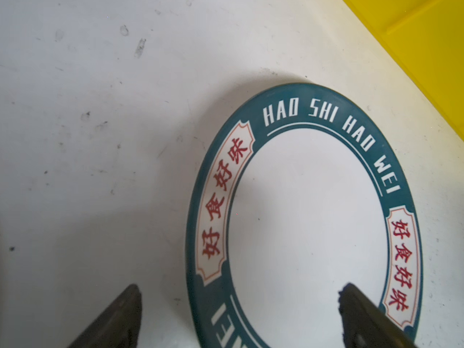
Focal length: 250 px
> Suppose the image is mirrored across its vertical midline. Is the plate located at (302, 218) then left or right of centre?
left
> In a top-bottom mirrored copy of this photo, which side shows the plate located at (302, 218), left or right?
right
